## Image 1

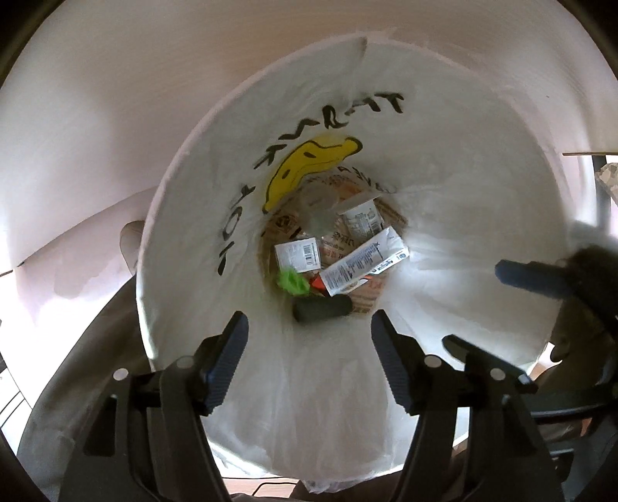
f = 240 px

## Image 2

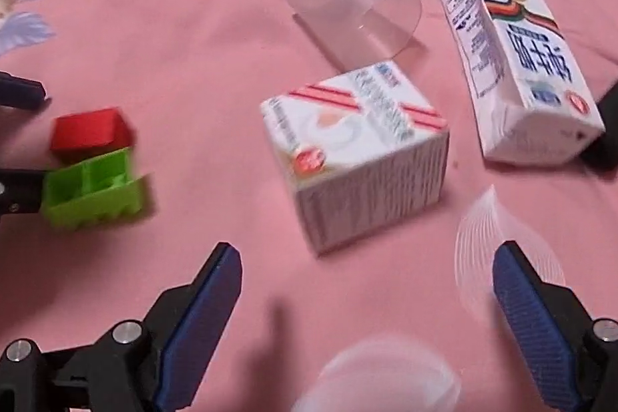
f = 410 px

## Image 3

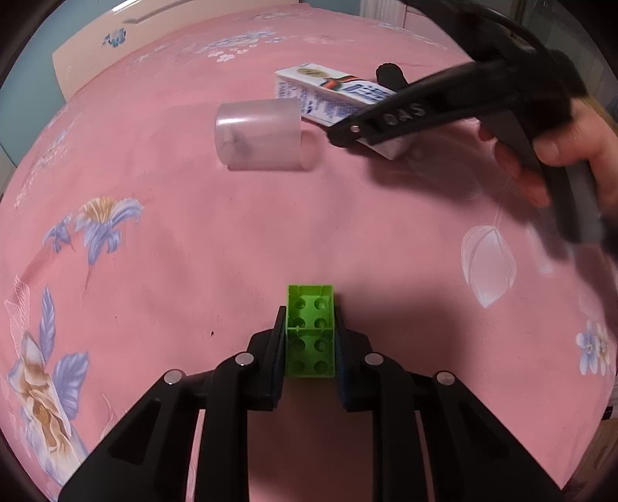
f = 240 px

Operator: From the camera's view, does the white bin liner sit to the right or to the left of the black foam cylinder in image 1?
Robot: Right
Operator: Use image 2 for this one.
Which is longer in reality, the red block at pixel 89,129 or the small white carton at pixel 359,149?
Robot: The small white carton
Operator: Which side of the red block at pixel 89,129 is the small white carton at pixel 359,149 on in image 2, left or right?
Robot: Right
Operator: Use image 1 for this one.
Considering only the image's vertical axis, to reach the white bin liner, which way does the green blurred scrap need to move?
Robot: Up
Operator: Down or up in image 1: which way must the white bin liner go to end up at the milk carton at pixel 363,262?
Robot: Down
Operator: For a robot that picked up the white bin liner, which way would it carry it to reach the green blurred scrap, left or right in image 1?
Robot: Left
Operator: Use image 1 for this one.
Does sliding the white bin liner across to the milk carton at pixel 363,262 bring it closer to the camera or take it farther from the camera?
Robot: Farther
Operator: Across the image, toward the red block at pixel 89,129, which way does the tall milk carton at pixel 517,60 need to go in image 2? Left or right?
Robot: Left
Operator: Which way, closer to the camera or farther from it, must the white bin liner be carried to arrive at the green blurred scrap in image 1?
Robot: Farther
